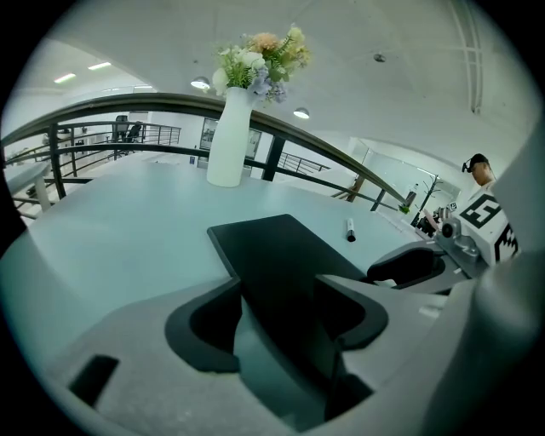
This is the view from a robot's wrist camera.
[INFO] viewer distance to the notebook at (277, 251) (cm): 12.6
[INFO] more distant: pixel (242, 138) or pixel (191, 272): pixel (242, 138)
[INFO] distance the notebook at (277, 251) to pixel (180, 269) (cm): 10.0
